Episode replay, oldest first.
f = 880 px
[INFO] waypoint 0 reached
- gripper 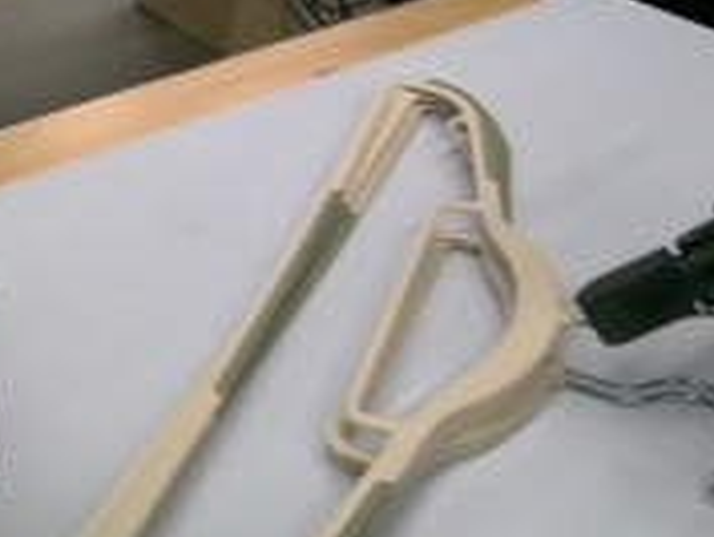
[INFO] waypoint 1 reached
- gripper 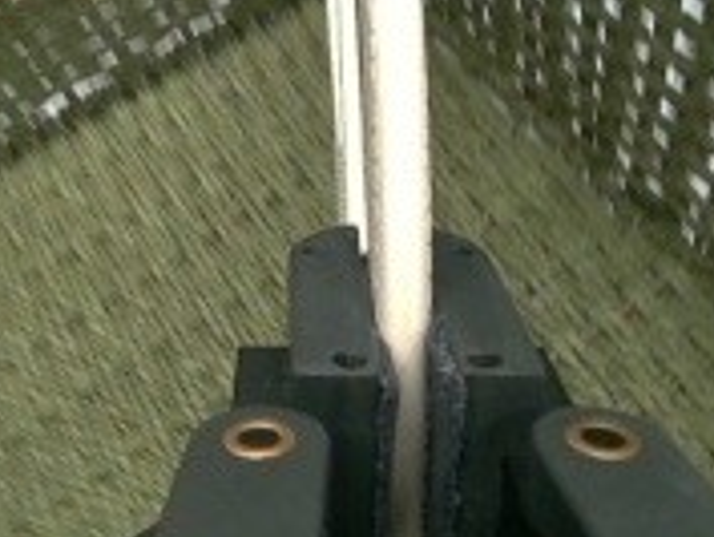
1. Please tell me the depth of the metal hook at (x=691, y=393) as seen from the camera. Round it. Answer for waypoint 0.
About 0.36 metres from the camera.
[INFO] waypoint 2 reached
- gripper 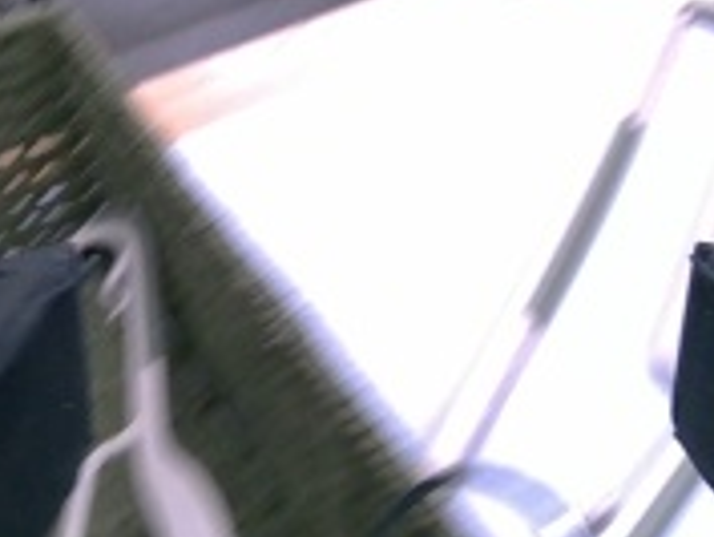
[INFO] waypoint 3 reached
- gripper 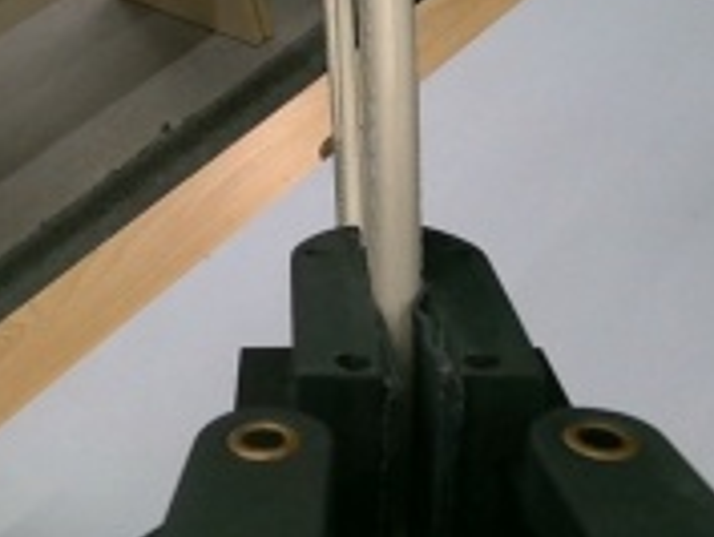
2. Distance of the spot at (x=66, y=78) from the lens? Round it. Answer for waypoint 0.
Looks like 1.83 metres.
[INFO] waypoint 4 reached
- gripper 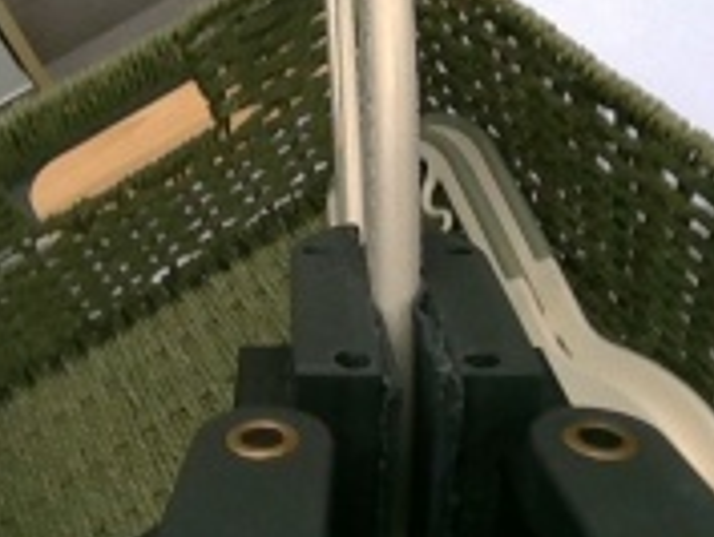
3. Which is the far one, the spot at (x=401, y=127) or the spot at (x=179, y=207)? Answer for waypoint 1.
The spot at (x=179, y=207) is deeper.
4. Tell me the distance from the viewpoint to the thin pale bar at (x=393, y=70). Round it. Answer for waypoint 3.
Somewhere near 0.09 metres.
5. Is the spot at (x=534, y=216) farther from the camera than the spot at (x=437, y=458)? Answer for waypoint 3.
Yep
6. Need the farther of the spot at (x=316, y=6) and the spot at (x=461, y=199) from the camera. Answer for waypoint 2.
The spot at (x=316, y=6) is the farther one.
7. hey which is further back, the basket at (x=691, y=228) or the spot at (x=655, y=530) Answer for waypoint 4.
The basket at (x=691, y=228) is the farther one.
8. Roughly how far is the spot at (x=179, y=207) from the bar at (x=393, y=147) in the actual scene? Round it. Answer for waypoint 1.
Looks like 0.22 metres.
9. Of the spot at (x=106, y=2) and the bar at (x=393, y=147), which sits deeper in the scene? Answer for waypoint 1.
The spot at (x=106, y=2), it's more distant.
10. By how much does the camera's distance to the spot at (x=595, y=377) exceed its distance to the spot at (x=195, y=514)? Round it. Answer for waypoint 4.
0.19 metres behind.
